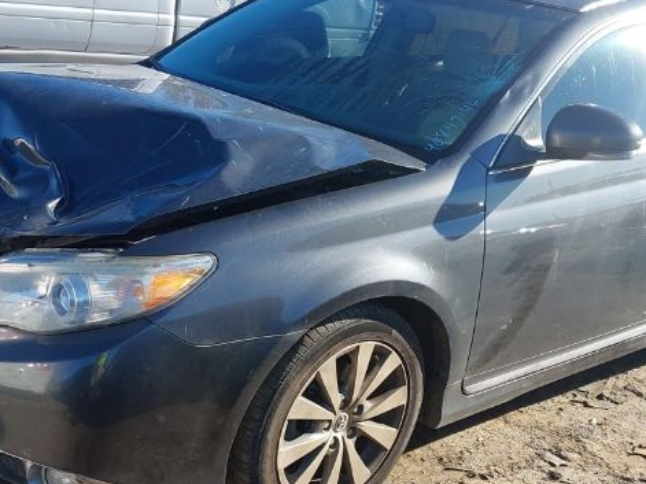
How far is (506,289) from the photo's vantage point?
346cm

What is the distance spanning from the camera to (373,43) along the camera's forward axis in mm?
4008

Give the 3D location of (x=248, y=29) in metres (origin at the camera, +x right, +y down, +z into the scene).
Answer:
(-0.32, -0.92, 4.39)

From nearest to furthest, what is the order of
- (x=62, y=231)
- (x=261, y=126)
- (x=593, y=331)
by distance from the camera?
(x=62, y=231)
(x=261, y=126)
(x=593, y=331)

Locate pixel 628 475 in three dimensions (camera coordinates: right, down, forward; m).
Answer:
(1.22, 0.93, 3.91)

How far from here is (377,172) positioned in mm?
3188

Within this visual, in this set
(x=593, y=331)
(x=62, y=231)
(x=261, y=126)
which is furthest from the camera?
(x=593, y=331)

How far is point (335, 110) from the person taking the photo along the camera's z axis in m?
3.70

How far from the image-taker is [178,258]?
106 inches

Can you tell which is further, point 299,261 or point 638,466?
point 638,466

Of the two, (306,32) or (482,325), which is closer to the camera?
(482,325)

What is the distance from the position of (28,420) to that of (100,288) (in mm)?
389

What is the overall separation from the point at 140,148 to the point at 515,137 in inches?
51.4

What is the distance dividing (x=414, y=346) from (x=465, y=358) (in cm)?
26

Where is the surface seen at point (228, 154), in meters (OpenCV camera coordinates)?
(-0.28, -0.26, 2.95)

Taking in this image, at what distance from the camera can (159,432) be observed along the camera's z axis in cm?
268

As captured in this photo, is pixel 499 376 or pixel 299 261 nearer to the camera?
pixel 299 261

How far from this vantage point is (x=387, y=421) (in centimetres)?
330

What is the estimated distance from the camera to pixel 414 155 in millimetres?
3379

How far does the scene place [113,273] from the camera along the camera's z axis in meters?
2.63

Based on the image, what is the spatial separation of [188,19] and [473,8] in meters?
5.54

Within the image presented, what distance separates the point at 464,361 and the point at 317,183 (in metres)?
0.87

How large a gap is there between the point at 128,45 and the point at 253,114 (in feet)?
18.9
